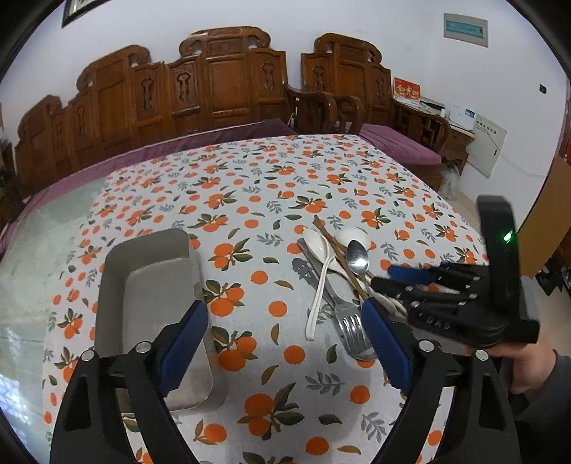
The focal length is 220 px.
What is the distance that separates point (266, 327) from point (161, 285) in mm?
147

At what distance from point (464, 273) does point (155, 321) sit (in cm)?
34.6

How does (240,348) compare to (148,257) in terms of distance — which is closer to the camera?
(240,348)

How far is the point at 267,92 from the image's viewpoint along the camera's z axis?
1.052m

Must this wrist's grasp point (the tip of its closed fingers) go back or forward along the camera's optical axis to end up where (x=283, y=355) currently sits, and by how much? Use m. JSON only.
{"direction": "forward", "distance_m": 0.072}

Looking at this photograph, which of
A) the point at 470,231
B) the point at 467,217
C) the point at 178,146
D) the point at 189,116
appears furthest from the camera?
the point at 467,217

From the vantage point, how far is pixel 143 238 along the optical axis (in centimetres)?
24.0

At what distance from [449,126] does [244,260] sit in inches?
52.58

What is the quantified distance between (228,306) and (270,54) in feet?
4.445

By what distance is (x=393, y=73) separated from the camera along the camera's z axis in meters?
1.126

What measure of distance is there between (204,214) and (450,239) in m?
0.459

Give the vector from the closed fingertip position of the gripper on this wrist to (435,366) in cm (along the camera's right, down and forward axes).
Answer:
(5.5, 1.1, -7.4)

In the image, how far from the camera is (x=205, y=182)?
429mm

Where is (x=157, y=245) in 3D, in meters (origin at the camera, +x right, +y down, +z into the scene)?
(-0.168, 0.004, 0.254)

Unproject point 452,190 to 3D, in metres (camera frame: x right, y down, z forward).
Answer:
(1.374, -0.427, 1.377)

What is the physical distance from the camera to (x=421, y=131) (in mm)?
1079

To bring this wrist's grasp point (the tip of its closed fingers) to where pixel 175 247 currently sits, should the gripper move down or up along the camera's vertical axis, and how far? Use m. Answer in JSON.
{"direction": "up", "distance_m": 0.028}

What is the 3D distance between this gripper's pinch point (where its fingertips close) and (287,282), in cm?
13.7

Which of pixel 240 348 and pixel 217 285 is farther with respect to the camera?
pixel 217 285

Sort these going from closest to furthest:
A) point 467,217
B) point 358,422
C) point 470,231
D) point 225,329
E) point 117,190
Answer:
point 358,422 < point 225,329 < point 470,231 < point 117,190 < point 467,217

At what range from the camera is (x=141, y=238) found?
0.782 ft

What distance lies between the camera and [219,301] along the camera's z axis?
0.244 metres

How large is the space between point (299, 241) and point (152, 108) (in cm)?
121.9

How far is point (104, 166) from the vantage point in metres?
0.825

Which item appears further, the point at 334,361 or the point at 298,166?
the point at 298,166

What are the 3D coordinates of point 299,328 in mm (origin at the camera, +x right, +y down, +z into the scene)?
(15, 93, 225)

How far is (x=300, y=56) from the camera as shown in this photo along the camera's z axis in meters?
0.994
